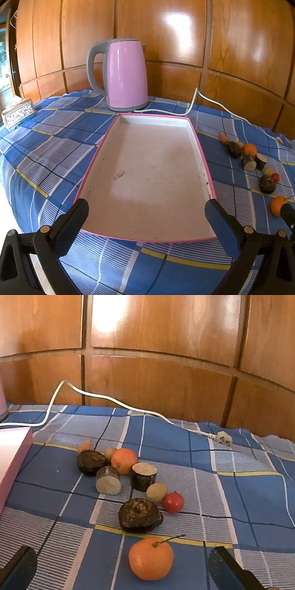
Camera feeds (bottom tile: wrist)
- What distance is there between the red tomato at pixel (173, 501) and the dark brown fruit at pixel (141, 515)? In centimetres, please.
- 5 cm
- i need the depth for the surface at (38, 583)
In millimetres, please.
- 128 mm
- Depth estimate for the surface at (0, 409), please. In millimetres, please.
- 404 mm
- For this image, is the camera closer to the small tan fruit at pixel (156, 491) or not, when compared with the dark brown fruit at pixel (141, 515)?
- no
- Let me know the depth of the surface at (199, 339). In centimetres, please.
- 45 cm
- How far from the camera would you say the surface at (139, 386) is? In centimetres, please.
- 51 cm
